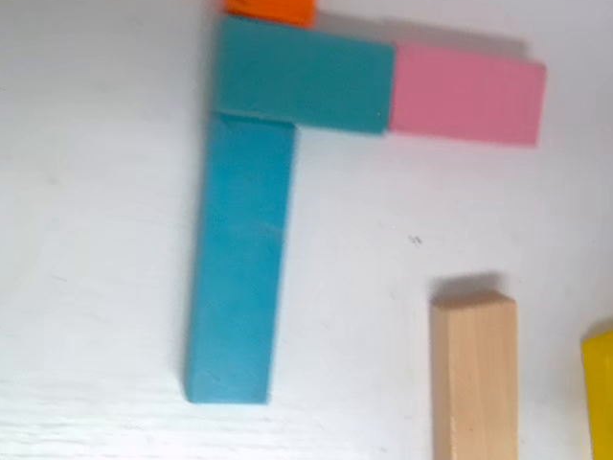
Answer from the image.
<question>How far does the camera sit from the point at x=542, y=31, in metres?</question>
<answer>approximately 0.253 metres</answer>
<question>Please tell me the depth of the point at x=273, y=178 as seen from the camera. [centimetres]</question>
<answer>approximately 21.2 centimetres</answer>
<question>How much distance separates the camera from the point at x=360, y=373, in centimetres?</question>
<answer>approximately 24.6 centimetres</answer>
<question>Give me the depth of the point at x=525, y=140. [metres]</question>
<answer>approximately 0.241 metres</answer>
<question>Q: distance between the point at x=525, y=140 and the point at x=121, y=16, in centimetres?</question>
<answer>approximately 14.7 centimetres</answer>
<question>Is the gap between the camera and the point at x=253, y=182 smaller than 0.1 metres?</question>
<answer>no</answer>
